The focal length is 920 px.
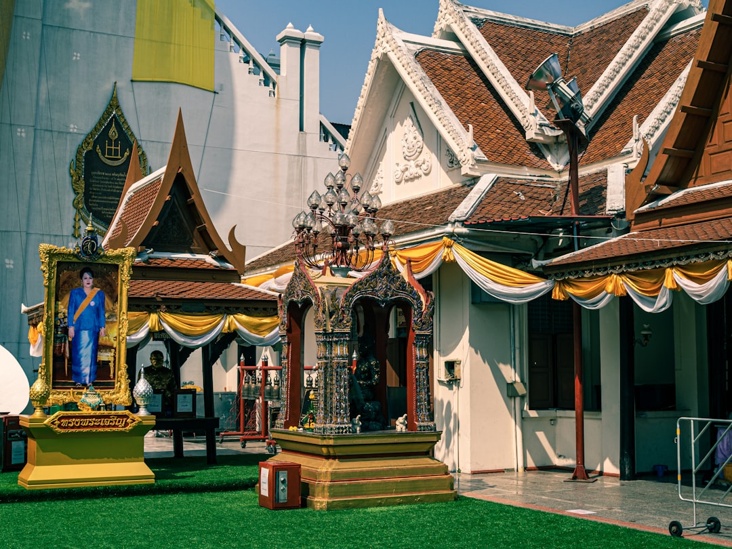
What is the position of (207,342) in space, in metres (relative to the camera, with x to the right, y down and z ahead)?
(-2.58, 1.11, 14.94)

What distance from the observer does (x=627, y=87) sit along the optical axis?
55.2 feet

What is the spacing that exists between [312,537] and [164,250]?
8.03m

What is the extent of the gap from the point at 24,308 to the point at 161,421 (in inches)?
189

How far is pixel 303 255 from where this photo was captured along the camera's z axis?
44.9 ft

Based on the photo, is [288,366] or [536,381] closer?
[288,366]

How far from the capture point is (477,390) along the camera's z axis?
1491 cm

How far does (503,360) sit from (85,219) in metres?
15.0

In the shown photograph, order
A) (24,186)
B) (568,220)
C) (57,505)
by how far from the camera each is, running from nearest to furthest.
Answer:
(57,505), (568,220), (24,186)

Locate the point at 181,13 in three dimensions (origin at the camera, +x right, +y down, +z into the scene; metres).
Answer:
(-5.66, -7.98, 28.11)

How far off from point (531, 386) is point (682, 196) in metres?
4.37

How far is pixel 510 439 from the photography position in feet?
49.8

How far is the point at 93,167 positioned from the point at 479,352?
50.9 feet

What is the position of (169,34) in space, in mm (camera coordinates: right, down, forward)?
(-5986, -7304, 27906)

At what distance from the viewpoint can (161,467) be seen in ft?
49.3

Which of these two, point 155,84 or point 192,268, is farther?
point 155,84

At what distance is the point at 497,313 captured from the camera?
1523 centimetres

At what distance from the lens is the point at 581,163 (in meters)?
15.8

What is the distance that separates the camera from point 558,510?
10.8 m

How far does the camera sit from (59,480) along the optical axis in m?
12.1

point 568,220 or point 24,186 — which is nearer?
point 568,220

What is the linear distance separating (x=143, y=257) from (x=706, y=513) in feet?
31.3

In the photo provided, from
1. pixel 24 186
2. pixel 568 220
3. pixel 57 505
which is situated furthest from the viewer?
pixel 24 186
